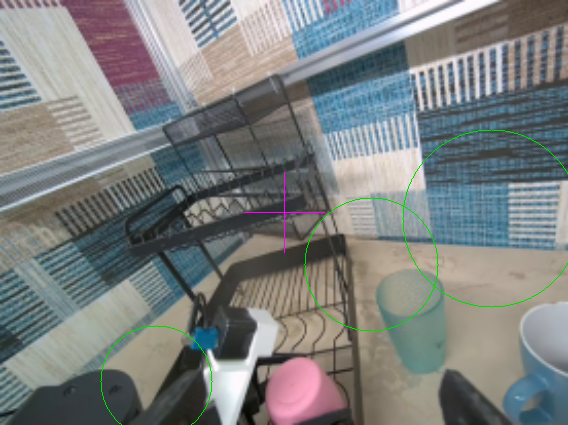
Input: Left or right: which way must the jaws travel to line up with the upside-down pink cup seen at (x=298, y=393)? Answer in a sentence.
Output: To center on the upside-down pink cup seen at (x=298, y=393), the arm must translate left.
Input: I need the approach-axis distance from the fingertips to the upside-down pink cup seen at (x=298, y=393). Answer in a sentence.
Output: Moving straight along its axis, the tool tip reaches the level of the upside-down pink cup seen at (x=298, y=393) after 10.7 cm.
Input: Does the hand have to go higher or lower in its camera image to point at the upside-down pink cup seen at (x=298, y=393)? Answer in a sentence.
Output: For pointing at the upside-down pink cup seen at (x=298, y=393), the required shift in the wrist image is down.
